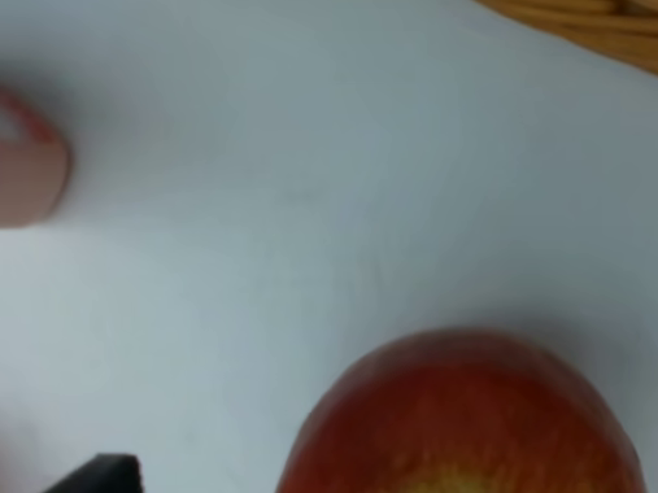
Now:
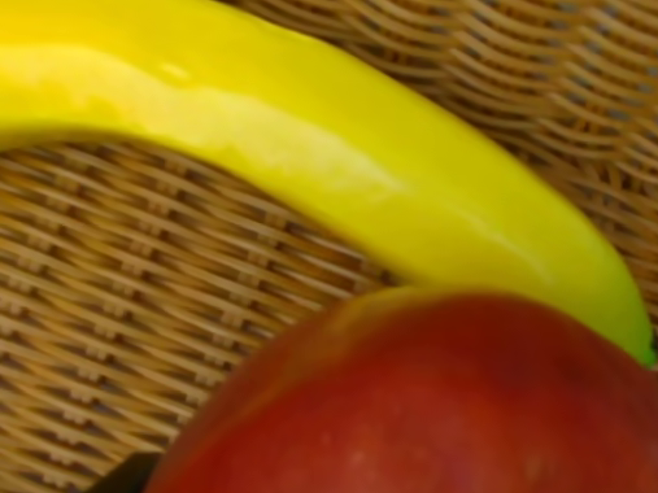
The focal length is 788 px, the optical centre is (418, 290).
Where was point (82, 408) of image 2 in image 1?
out of view
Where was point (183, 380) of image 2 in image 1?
out of view
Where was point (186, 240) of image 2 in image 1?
out of view
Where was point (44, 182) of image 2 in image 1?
out of view
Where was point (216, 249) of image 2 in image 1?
out of view
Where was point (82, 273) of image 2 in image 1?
out of view
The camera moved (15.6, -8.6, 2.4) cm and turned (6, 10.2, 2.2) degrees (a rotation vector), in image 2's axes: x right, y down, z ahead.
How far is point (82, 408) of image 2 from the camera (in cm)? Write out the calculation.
Same point in image 1: out of view, so can't triangulate
Estimated depth ~ 17.9 cm
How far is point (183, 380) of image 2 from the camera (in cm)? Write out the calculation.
Same point in image 1: out of view, so can't triangulate
Estimated depth ~ 18.1 cm
